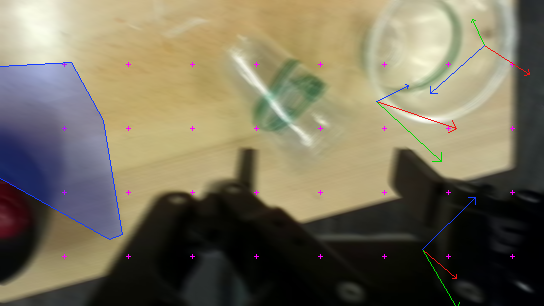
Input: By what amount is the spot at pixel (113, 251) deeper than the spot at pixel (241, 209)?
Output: Just about 27.4 centimeters.
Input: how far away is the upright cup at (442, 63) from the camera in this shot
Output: 33.3 centimeters from the camera.
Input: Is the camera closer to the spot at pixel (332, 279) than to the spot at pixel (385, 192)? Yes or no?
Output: Yes.
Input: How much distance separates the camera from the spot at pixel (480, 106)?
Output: It's about 35.1 centimeters away.
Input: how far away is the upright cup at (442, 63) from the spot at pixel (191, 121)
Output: 27.4 centimeters or so.
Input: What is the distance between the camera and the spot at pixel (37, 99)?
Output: I'd say 31.3 centimeters.
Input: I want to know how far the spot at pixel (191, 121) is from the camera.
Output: Close to 33.0 centimeters.
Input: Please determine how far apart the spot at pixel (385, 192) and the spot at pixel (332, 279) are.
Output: About 32.6 centimeters, straight-line.
